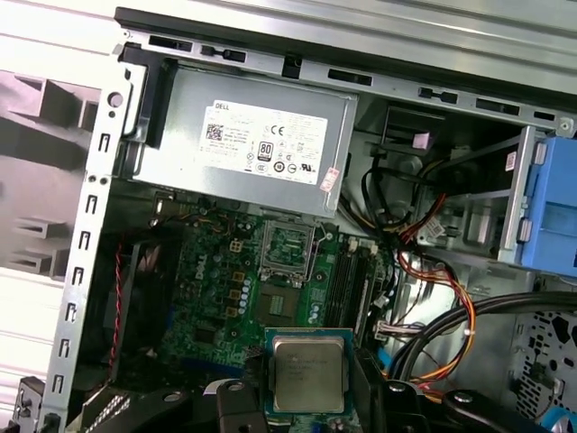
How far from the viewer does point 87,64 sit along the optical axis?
1.272ft

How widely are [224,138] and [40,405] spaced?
0.761ft

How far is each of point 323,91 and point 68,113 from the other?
0.988 ft

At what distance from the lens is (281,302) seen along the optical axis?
367mm

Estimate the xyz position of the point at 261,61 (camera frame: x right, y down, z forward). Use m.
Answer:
(-0.016, -0.097, 0.217)

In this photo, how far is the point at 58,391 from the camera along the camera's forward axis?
0.698ft

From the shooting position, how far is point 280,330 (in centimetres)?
15.8

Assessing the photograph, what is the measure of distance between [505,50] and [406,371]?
35.1 cm

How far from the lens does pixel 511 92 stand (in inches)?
8.36

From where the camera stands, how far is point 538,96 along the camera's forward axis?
0.696 feet

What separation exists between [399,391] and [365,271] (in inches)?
9.67

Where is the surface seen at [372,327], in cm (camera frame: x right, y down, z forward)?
(8.2, 10.4, 34.7)

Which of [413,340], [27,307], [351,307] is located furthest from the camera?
[27,307]

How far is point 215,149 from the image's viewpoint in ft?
0.74

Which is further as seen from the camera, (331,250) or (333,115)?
(331,250)

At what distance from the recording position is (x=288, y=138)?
226 mm

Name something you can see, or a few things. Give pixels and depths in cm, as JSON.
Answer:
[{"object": "cpu", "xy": [309, 373], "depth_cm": 15.2}]

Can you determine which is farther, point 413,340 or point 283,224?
point 283,224
